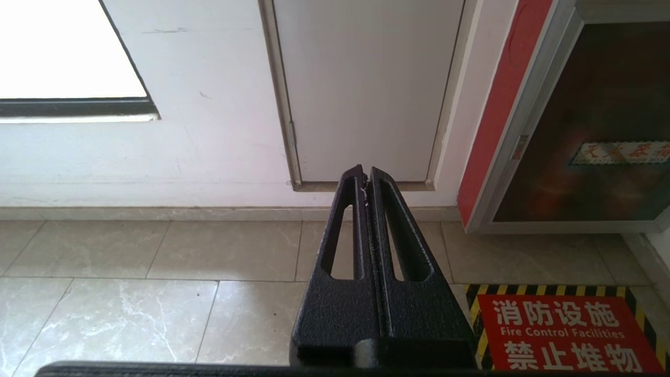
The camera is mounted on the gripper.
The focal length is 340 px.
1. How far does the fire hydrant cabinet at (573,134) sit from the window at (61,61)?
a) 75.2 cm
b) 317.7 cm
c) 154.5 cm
c
